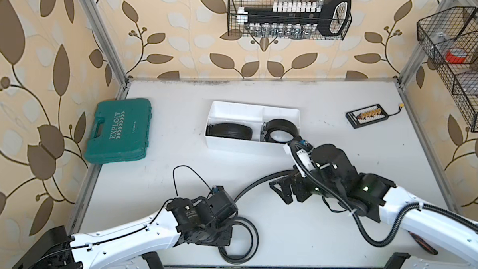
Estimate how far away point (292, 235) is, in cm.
84.3
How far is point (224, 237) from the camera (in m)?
0.72
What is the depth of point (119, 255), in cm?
47.5
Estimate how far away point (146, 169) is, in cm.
97.5
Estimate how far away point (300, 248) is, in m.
0.83
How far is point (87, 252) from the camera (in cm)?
45.0
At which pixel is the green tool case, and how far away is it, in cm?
(121, 132), 100.2 cm
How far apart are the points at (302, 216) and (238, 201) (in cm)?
19.5
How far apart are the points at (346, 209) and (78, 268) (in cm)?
48.6
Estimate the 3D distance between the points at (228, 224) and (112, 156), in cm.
50.5
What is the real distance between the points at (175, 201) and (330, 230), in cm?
48.3
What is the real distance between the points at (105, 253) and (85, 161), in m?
0.63
